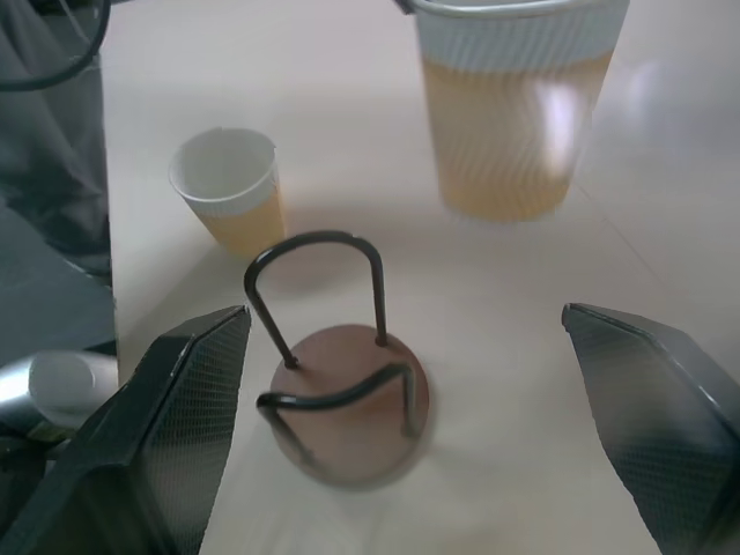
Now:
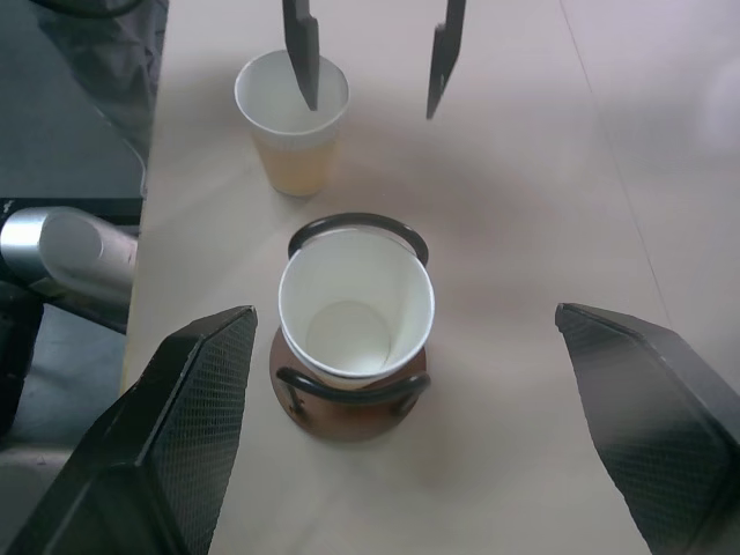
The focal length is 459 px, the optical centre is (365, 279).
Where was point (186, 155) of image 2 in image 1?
[147, 257]
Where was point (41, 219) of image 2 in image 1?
[27, 365]
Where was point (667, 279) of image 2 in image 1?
[636, 228]
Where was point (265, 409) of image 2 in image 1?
[279, 475]
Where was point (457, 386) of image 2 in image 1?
[466, 391]
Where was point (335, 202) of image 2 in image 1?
[298, 256]
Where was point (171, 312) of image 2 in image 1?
hidden
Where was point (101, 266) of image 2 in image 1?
[96, 396]
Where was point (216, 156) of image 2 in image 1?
[175, 249]
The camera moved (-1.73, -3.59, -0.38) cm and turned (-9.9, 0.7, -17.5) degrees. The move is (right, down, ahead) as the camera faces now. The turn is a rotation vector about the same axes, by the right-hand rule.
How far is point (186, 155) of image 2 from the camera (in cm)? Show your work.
In image 1: (147, 257)
Lens distortion: small
Without the rotation = (147, 257) rotated by (9.9, -0.7, 17.5) degrees = (162, 108)
Shift in y = 108 − 155 = -47 px
Pixels from centre = 108 − 279 = -171 px
Depth = (focal length × move down − pixels from centre × move ahead) / shift = (459 × (-3.59) − (-171) × (-0.38)) / (-47) = (-1647.81 − 64.98) / (-47) = -1712.79 / (-47) = 36.4 cm
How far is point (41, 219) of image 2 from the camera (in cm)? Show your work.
In image 1: (27, 365)
Lens distortion: small
Without the rotation = (27, 365) rotated by (9.9, -0.7, 17.5) degrees = (19, 179)
Shift in y = 179 − 219 = -40 px
Pixels from centre = 179 − 279 = -100 px
Depth = (focal length × move down − pixels from centre × move ahead) / shift = (459 × (-3.59) − (-100) × (-0.38)) / (-40) = (-1647.81 − 38) / (-40) = -1685.81 / (-40) = 42.1 cm
